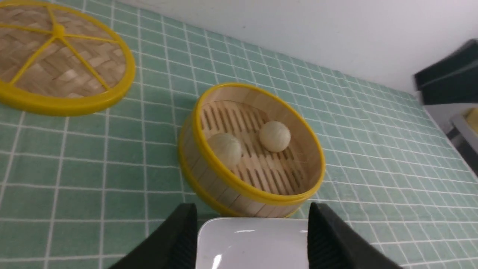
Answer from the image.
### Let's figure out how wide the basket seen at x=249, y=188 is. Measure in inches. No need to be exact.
8 in

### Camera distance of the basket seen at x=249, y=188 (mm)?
403 mm

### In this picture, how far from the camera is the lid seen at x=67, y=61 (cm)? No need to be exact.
45 cm

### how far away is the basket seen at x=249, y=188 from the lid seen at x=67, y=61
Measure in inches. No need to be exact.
12 in

